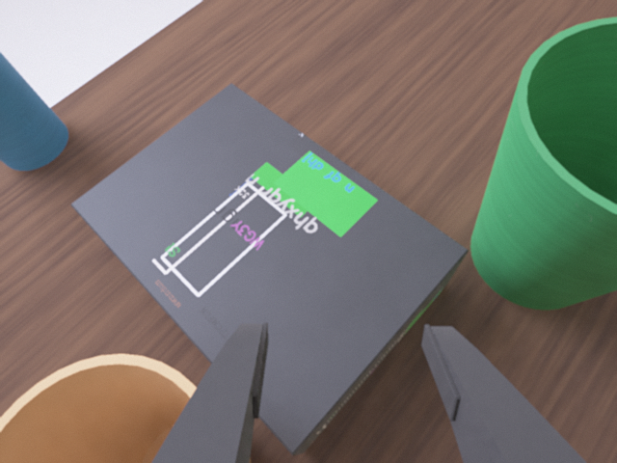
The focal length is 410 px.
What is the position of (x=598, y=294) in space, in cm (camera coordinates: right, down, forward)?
(12.2, 2.7, 17.3)

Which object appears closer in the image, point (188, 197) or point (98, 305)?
point (188, 197)

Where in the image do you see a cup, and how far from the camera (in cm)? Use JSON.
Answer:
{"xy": [534, 199], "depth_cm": 13.7}

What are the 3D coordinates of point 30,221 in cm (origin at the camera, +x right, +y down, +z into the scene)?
(-17.6, -0.6, 25.9)

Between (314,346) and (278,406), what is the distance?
0.086 ft

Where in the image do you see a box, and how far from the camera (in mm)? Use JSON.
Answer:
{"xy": [272, 253], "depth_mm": 185}

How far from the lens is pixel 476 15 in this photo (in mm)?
314

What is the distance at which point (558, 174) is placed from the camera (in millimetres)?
120

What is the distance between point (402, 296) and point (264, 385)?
66 millimetres

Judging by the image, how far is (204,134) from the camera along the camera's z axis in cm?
22.1

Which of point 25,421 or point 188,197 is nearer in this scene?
point 25,421

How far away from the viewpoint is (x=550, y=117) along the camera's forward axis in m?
0.18

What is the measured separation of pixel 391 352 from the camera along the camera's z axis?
205mm

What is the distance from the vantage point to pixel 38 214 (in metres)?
0.26

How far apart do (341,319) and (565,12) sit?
30.4 cm

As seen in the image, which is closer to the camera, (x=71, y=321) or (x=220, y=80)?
(x=71, y=321)

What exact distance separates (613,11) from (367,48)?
0.18 m

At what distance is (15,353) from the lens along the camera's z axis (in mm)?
220

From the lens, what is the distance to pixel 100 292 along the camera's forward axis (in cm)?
23.3
